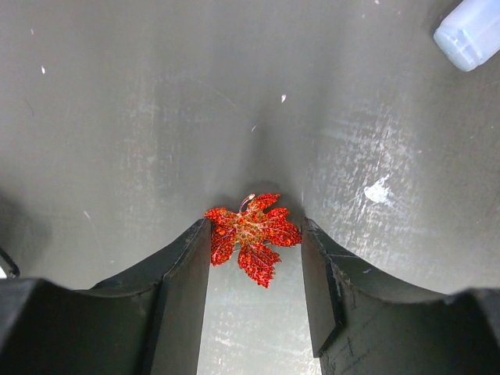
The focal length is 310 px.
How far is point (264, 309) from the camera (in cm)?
17.0
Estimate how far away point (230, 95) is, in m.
0.13
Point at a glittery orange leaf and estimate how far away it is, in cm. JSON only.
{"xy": [251, 226], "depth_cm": 14.5}
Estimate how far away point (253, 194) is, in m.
0.15
